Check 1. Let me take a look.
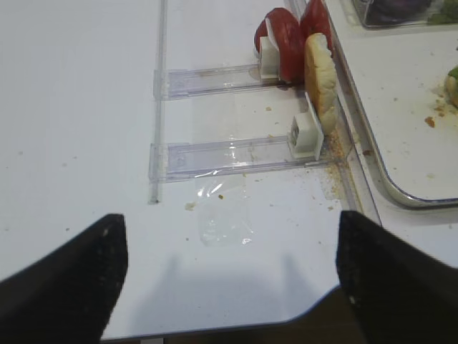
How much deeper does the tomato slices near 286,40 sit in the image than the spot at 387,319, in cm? 24.4
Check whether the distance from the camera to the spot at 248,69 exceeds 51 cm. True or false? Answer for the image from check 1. false
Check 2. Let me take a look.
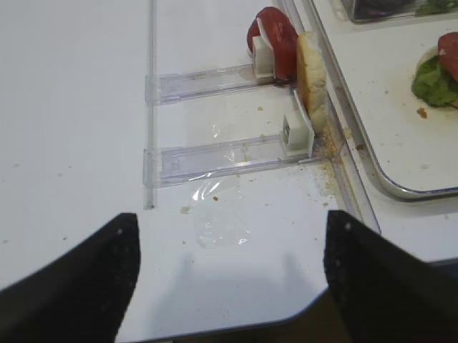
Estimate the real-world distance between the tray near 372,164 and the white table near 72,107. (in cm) 31.2
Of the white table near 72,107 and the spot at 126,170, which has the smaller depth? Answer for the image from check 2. spot at 126,170
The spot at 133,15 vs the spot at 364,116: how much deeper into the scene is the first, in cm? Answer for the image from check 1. 12.6
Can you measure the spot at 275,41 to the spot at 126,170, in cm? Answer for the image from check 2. 18.6
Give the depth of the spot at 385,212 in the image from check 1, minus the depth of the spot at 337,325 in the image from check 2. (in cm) 4.5
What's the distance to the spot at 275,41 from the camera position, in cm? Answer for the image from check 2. 33.3
